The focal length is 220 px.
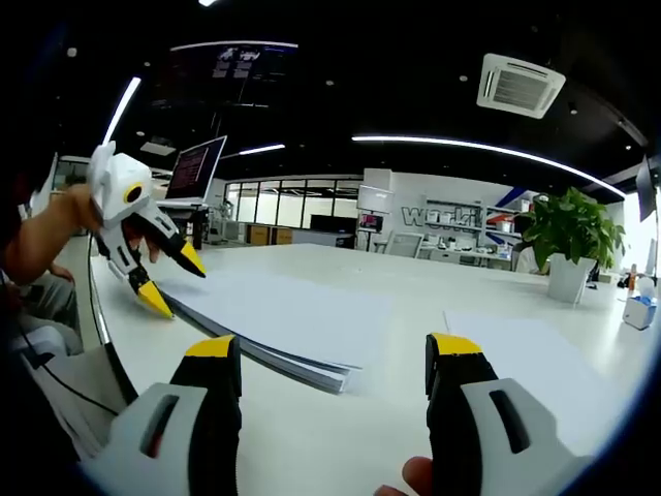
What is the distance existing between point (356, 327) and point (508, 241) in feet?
18.108

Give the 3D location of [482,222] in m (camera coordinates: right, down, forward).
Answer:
(3.541, -0.519, 4.181)

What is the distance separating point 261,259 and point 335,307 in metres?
0.420

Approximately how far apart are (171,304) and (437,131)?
395.2cm

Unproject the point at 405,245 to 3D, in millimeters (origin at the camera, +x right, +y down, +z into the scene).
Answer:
(764, 5, 2157)

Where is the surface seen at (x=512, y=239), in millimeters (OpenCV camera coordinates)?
(4275, -134, 3812)

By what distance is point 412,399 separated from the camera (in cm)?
12.4

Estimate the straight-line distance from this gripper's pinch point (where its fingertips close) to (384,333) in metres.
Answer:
0.132

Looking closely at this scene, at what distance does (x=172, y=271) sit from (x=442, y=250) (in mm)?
2785

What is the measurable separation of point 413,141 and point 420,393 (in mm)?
3957

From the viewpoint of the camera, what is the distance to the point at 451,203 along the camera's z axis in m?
4.601

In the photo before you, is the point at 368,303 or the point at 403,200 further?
the point at 403,200

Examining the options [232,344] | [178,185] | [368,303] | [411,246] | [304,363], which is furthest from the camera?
[411,246]

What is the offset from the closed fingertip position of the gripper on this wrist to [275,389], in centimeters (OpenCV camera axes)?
(-5.2, 4.9, 0.1)

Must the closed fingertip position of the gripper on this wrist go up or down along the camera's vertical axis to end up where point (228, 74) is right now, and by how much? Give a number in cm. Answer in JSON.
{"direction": "up", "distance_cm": 69.8}

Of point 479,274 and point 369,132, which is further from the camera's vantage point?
point 369,132

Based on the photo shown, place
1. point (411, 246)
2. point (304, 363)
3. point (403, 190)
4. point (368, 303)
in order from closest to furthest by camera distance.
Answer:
1. point (304, 363)
2. point (368, 303)
3. point (411, 246)
4. point (403, 190)

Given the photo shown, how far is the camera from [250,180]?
5.648m

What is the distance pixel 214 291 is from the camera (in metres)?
0.266

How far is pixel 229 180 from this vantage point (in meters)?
5.604

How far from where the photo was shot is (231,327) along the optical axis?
17.9 cm

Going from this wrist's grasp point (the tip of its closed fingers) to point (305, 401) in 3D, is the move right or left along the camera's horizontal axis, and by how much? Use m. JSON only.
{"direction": "left", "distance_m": 0.029}

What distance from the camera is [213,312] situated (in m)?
0.202

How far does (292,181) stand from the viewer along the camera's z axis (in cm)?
575.0

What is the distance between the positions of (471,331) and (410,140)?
3.831 meters

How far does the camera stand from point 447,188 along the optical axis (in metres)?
4.664
